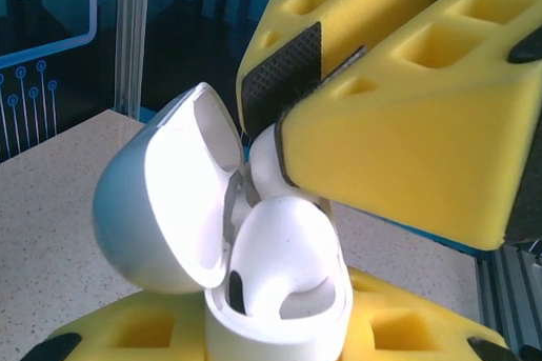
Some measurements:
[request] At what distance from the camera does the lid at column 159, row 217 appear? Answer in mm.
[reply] About 45 mm.
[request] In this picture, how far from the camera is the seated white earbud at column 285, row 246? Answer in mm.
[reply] About 57 mm.
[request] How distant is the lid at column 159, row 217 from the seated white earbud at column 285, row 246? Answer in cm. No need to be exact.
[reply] About 2 cm.
